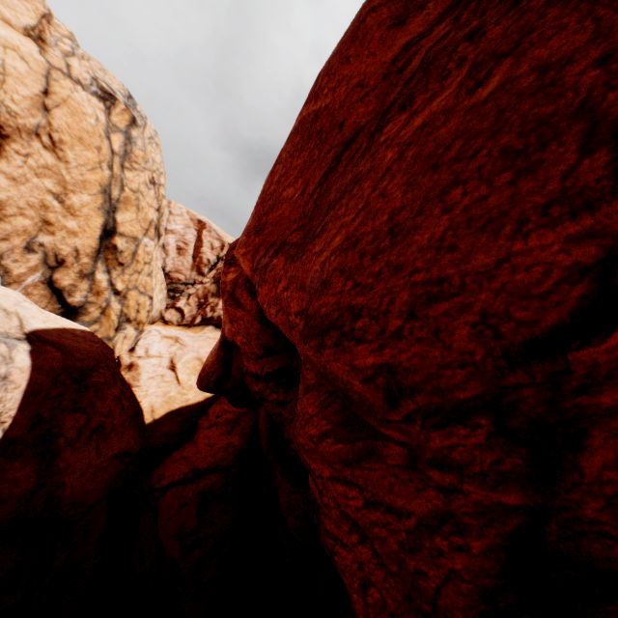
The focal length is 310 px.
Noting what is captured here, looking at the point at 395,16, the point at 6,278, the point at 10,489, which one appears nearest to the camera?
the point at 395,16

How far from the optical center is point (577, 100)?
2.21 meters

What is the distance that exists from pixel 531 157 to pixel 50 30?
23326mm

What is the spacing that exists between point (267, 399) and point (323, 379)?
6444 millimetres

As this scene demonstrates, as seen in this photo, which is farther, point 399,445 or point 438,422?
point 399,445

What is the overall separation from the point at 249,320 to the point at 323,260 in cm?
402

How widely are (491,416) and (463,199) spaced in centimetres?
178

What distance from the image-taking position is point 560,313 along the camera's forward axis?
2.06 m

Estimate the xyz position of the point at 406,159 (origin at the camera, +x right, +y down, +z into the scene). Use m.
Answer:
(1.00, -1.54, 3.19)

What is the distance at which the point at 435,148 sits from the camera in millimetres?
2984

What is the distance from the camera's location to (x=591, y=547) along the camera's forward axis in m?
2.20

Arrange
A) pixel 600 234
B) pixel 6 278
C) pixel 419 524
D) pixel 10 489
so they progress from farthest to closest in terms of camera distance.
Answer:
pixel 6 278 → pixel 10 489 → pixel 419 524 → pixel 600 234

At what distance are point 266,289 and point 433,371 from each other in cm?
327

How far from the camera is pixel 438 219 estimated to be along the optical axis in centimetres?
267

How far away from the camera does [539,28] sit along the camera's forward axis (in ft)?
8.80

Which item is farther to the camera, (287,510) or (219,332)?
(219,332)

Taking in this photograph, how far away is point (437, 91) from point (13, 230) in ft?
59.4

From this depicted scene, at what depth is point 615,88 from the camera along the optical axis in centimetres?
211

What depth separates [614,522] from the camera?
6.91ft

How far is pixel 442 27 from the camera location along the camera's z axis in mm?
3594

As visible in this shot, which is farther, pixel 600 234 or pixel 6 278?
pixel 6 278

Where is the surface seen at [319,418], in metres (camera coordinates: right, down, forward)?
(0.14, 1.50, 4.23)

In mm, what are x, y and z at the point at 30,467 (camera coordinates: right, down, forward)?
(-4409, 2514, 4891)
